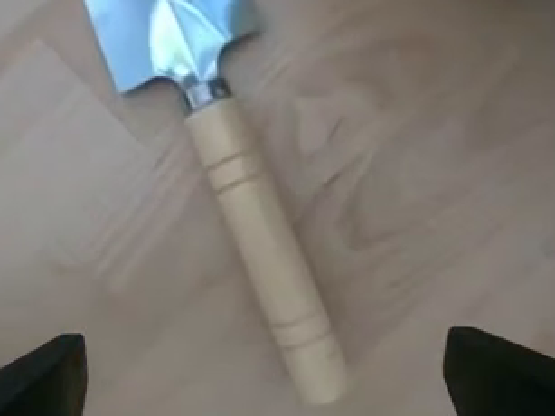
A gripper closing on the wooden handle located at (241, 181) needs an opening of about 16 mm.
The wooden handle located at (241, 181) has a depth from the camera of 170 mm.
The span of the wooden handle located at (241, 181) along its longest direction is 93 mm.
